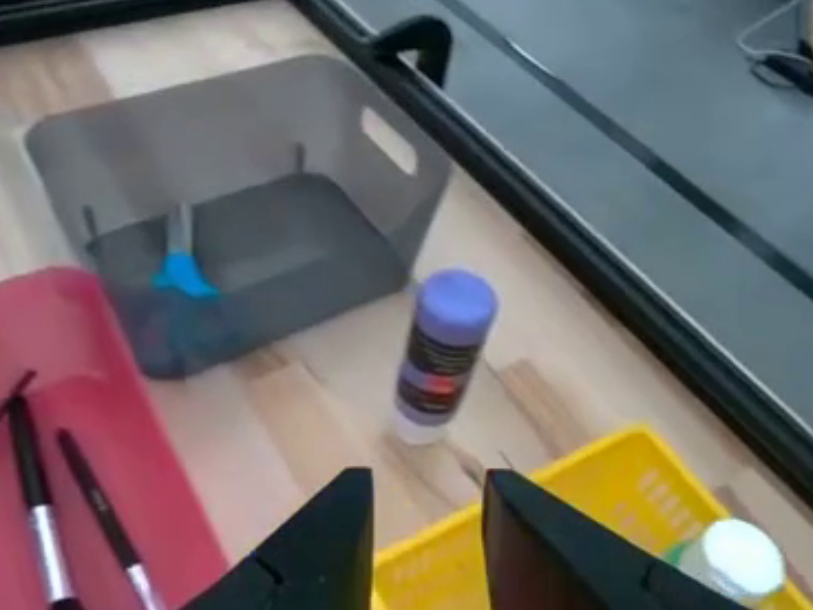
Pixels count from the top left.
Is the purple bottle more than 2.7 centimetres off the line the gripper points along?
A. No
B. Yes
B.
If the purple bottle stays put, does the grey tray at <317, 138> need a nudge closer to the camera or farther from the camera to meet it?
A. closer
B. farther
A.
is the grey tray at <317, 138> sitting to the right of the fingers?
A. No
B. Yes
A.
